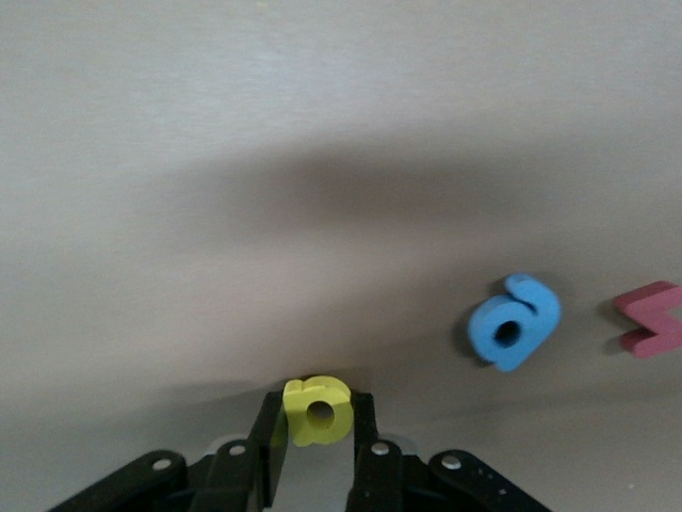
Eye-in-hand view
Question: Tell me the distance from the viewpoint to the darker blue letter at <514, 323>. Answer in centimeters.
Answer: 15.1 centimeters.

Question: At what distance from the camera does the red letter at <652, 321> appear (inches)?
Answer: The red letter at <652, 321> sits about 5.7 inches away.

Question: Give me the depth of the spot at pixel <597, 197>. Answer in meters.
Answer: Approximately 0.140 meters.

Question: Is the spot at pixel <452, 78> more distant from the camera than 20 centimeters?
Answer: No.

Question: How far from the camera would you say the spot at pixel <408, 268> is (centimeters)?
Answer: That's 14.6 centimeters.

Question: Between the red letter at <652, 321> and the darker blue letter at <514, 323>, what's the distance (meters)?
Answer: Estimated: 0.048 meters.

